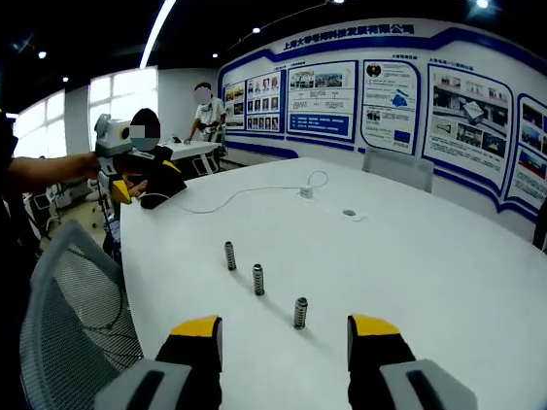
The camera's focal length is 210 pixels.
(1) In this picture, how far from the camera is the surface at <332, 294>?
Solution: 0.301 m.
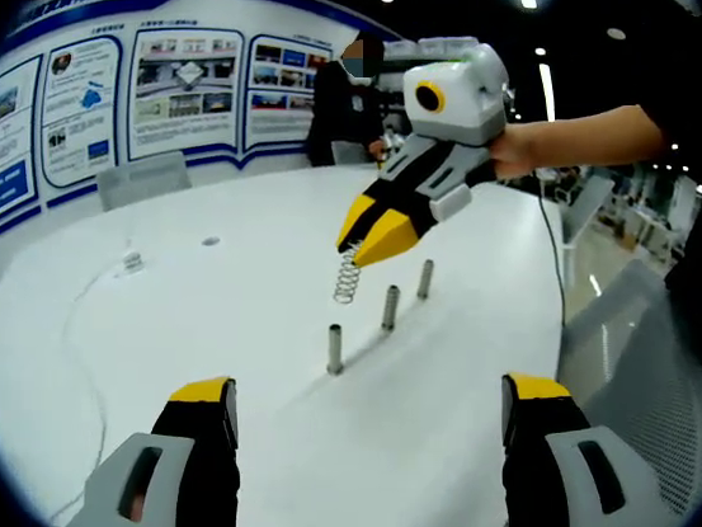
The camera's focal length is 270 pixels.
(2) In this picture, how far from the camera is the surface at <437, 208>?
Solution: 0.177 m.
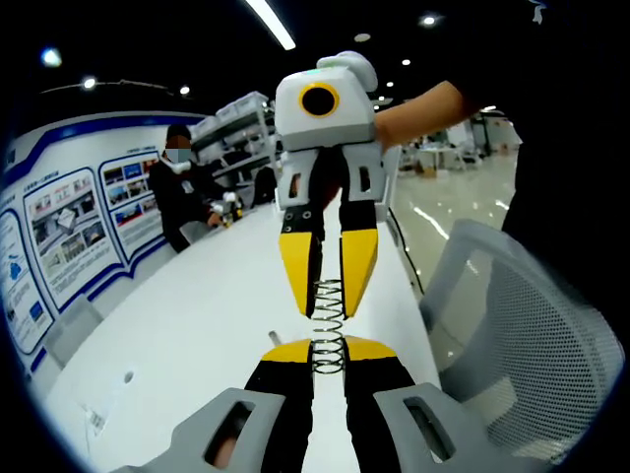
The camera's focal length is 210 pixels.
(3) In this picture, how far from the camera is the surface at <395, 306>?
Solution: 0.336 m.
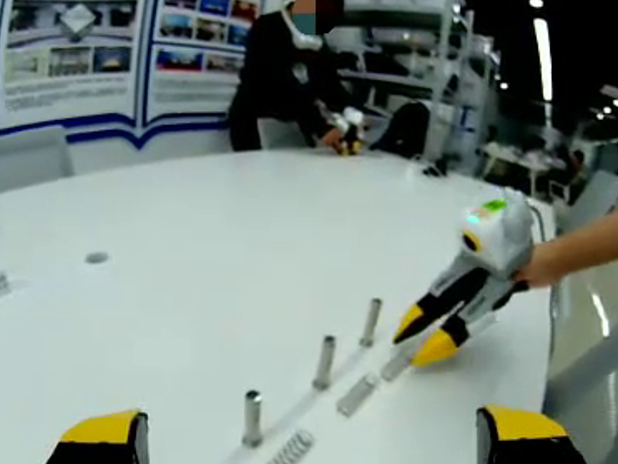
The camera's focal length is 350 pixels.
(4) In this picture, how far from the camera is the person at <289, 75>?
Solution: 1.453 m.
